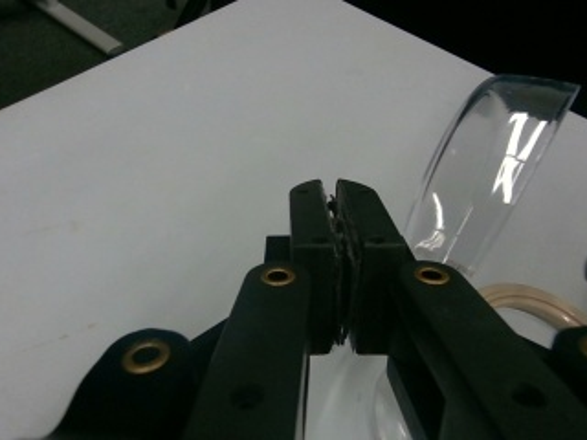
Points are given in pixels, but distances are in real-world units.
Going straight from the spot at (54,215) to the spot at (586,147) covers 49 cm.
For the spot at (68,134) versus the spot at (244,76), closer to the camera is the spot at (68,134).
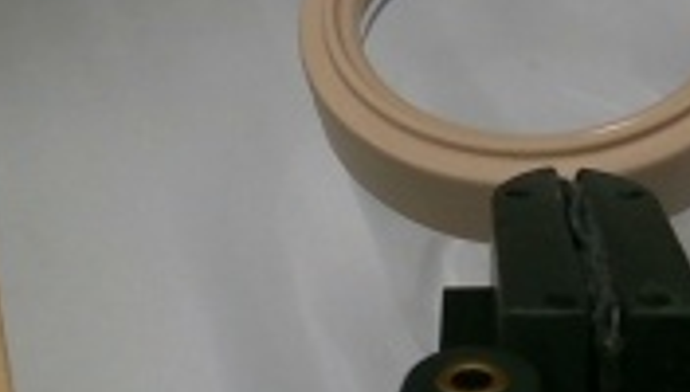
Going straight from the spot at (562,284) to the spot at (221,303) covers 16 cm.
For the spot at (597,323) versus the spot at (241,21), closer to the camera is the spot at (597,323).
